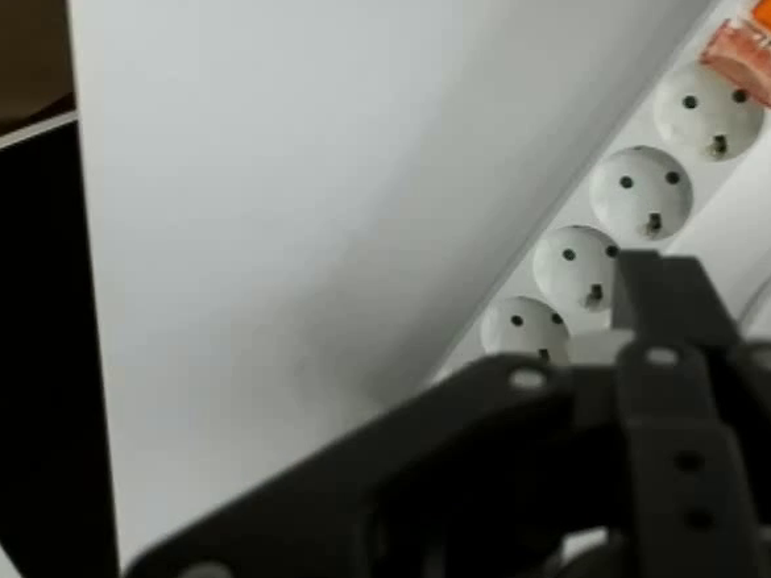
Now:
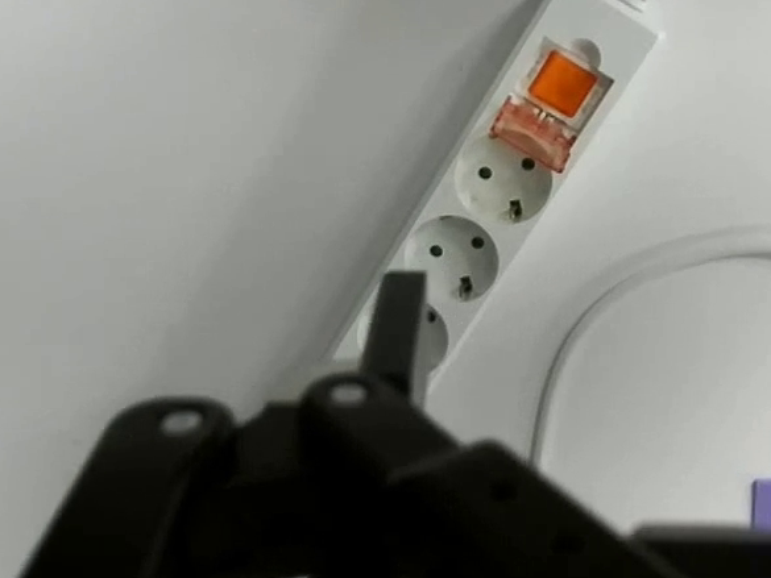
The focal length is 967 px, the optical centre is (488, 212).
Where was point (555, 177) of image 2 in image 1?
[769, 113]
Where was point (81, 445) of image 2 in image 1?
[262, 333]
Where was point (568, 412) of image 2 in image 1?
hidden
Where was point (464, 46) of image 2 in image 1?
out of view
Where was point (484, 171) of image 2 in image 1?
[689, 101]
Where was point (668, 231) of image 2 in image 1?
out of view
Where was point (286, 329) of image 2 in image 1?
[465, 245]
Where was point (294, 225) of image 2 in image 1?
[483, 139]
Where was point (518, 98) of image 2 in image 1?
[738, 21]
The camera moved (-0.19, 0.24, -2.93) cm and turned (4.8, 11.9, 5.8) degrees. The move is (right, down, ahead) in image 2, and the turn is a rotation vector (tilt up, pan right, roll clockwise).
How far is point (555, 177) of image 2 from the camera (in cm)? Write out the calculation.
Same point in image 1: (769, 113)
Lens distortion: small
Without the rotation = (769, 113) rotated by (-4.8, -11.9, -5.8) degrees = (553, 180)
Disparity in y = 180 - 177 = 3 px, too small to triangulate
Depth by eye ≈ 39.5 cm
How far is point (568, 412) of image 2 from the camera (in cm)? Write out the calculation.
Same point in image 1: hidden, so can't triangulate
Depth by eye ≈ 46.8 cm
